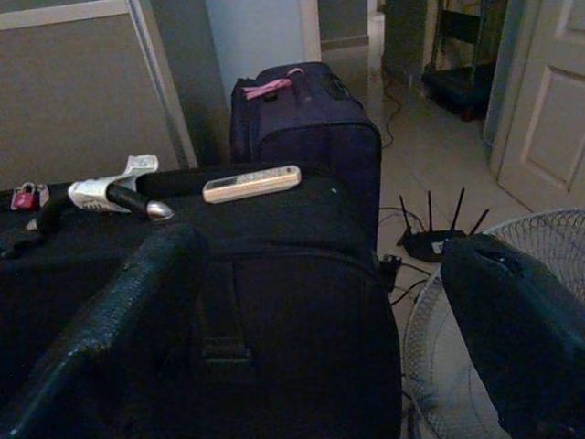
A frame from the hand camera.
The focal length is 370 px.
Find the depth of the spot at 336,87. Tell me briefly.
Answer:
The camera is separated from the spot at 336,87 by 732 millimeters.
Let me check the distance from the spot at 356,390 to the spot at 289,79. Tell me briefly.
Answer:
As the crow flies, the spot at 356,390 to the spot at 289,79 is 596 millimeters.
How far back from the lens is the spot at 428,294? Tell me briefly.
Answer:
Seen from the camera, the spot at 428,294 lies at a depth of 558 millimeters.
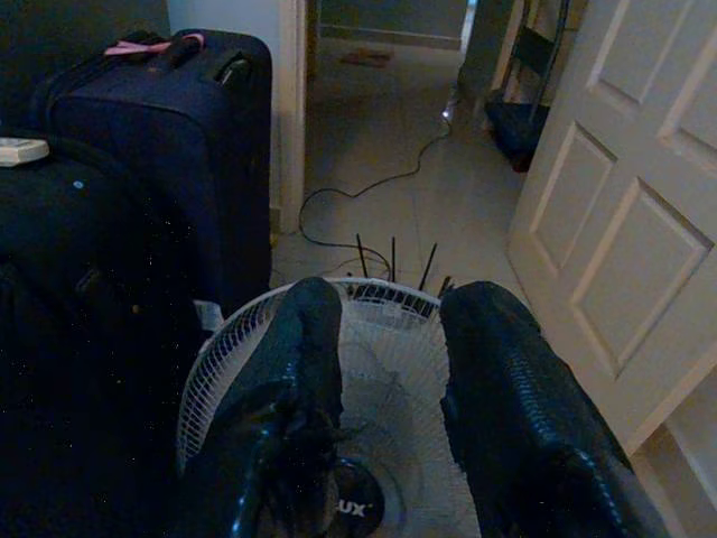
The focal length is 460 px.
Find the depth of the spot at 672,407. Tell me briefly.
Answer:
The camera is separated from the spot at 672,407 by 767 millimeters.
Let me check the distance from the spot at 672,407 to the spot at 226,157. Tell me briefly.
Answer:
As the crow flies, the spot at 672,407 to the spot at 226,157 is 817 millimeters.
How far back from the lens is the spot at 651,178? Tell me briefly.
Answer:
Seen from the camera, the spot at 651,178 lies at a depth of 824 millimeters.
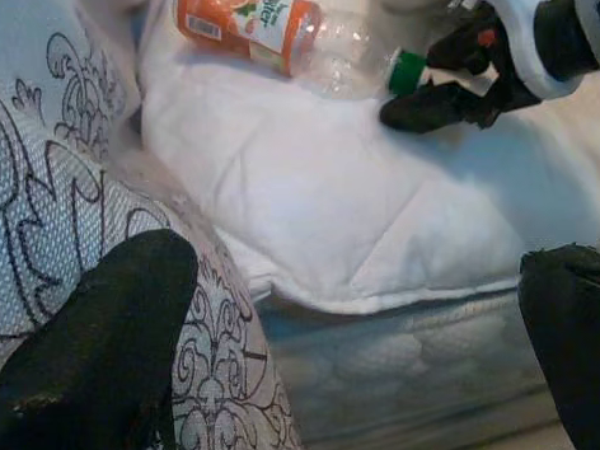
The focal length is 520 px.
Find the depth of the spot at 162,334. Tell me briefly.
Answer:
The camera is separated from the spot at 162,334 by 85 millimeters.
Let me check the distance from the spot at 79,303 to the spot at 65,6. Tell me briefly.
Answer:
As the crow flies, the spot at 79,303 to the spot at 65,6 is 218 millimeters.
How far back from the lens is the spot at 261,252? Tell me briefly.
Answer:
Seen from the camera, the spot at 261,252 lies at a depth of 322 millimeters.
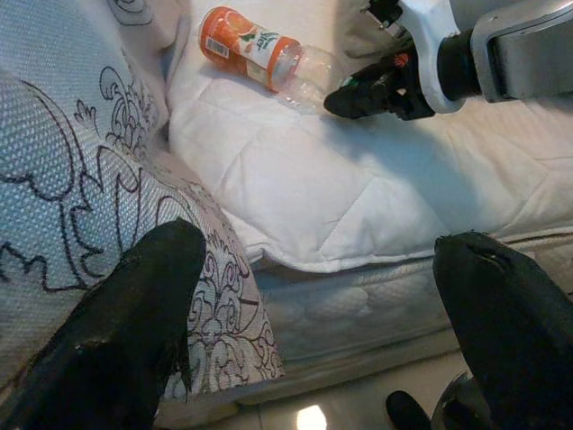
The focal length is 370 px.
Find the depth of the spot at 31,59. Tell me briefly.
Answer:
The camera is separated from the spot at 31,59 by 139 millimeters.
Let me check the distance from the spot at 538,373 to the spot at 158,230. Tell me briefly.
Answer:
As the crow flies, the spot at 538,373 to the spot at 158,230 is 80 millimeters.
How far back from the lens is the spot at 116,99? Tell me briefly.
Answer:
Seen from the camera, the spot at 116,99 lies at a depth of 217 millimeters.
